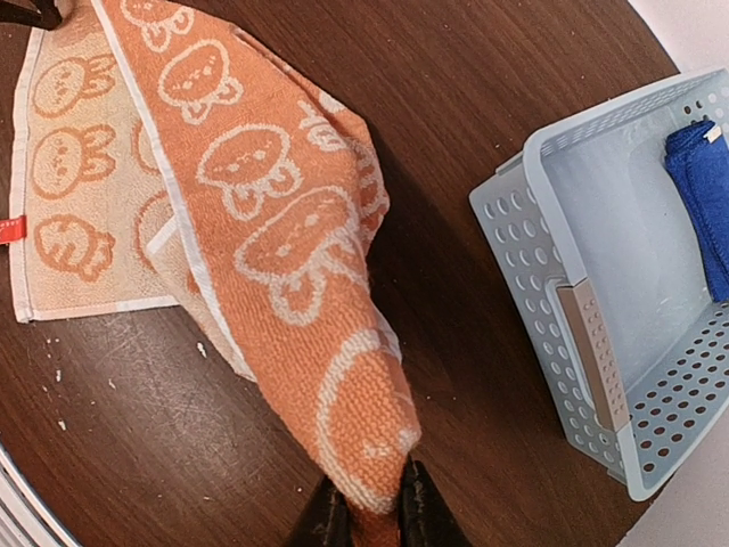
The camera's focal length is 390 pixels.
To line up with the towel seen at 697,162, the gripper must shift right.
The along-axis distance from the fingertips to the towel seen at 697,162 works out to 0.185 meters.
